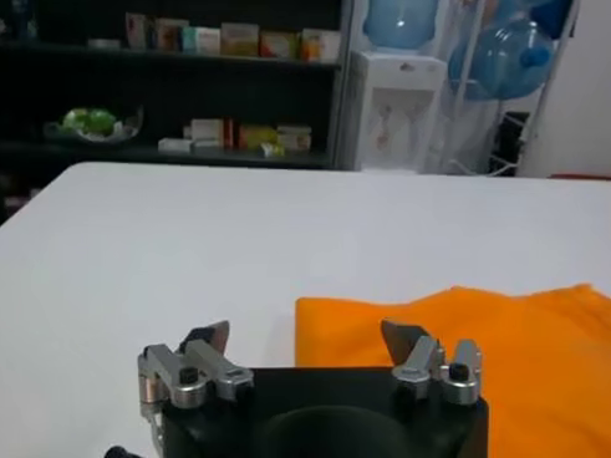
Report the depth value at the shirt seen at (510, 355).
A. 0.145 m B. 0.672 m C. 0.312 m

C

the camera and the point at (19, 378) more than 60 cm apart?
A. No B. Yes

A

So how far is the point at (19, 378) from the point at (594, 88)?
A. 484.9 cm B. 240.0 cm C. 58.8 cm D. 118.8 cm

B

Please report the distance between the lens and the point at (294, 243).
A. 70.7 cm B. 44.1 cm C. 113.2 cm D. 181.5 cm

B

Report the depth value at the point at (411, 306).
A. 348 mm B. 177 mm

A

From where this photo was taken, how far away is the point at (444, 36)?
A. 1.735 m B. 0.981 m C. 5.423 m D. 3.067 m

A

